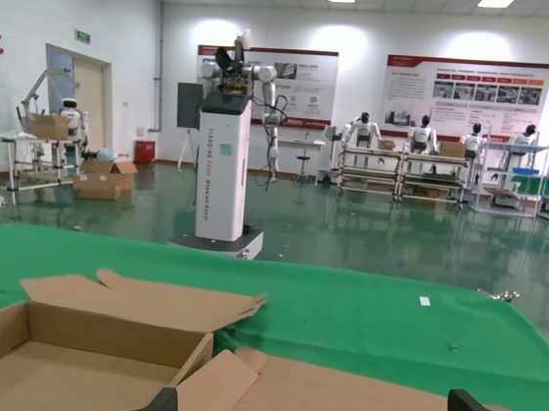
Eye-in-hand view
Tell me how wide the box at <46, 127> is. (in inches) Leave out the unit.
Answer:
11.9
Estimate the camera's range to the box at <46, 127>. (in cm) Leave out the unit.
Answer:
477.6
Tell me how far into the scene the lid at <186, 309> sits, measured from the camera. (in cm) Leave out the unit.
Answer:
56.8
